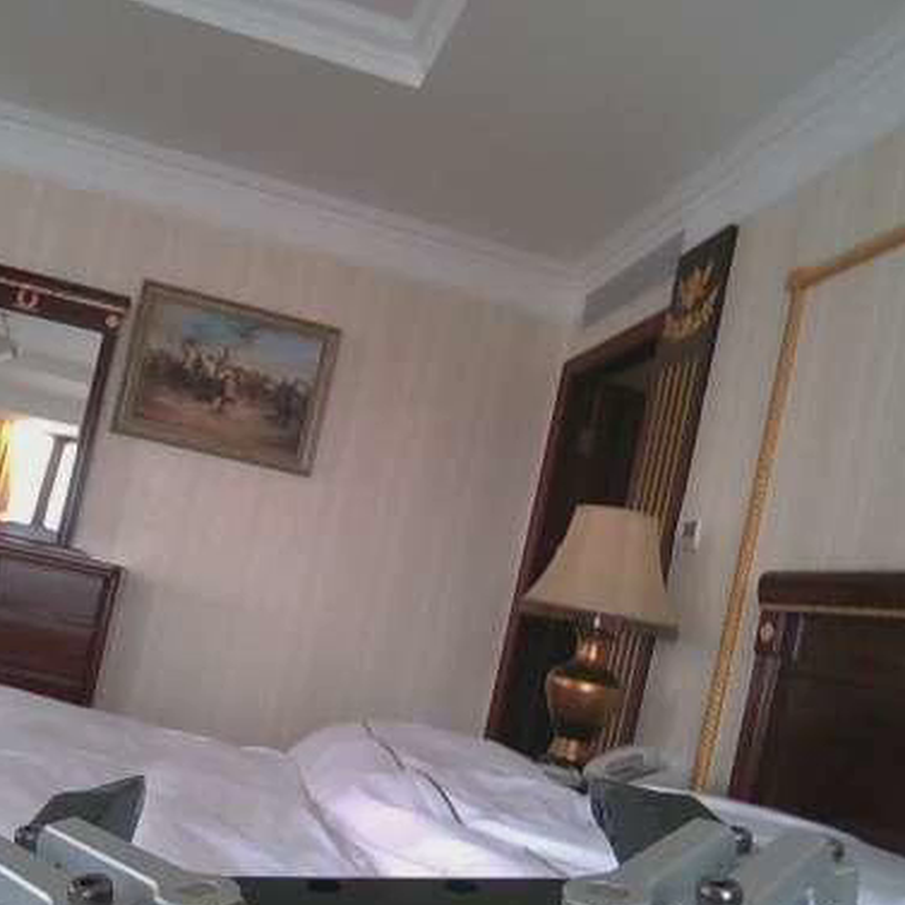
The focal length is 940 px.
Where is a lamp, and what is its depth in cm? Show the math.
Pixel: (601, 579)
Endpoints: (580, 505), (615, 716)
Size in pixels = √((615 - 580)² + (716 - 505)²) = 214 px
Physical size ≈ 57.9 cm
Distance from the camera = focal length · physical size / size in pixels = 940 · 57.9 / 214 = 254.3 cm
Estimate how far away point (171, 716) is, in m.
3.599
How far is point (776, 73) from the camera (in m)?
2.391
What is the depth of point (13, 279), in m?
3.445
